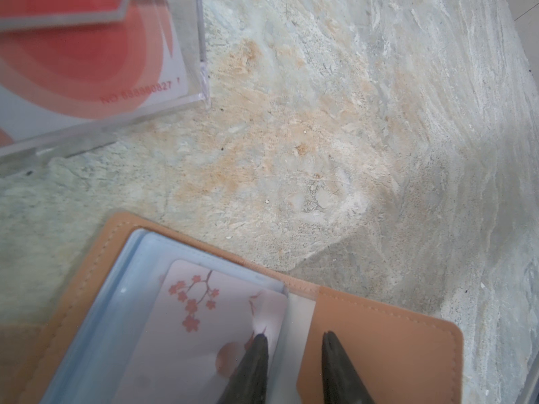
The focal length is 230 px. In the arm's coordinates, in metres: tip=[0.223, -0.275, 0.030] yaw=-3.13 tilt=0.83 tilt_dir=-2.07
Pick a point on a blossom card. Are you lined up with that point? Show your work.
Blossom card: pixel (206, 314)
Going straight down, the gripper lands at: (281, 332)
Error right in the image ≈ -0.035 m
Error up in the image ≈ 0.010 m
Image right, in the arm's axes = (cos(yaw), sin(yaw)) = (cos(-3.13), sin(-3.13)) = (-1.000, -0.012)
Image up, in the arm's axes = (-sin(yaw), cos(yaw)) = (0.012, -1.000)
Move = error right · image right + error up · image up = -0.035 · (-1.000, -0.012) + 0.010 · (0.012, -1.000) = (0.035, -0.010) m
New position = tip + move = (0.223, -0.275) + (0.035, -0.010) = (0.258, -0.285) m
Length of the move = √(0.035² + (-0.010)²) = 0.036 m
Lined up (within 0.02 m)? 0.036 ≥ 0.02, so no
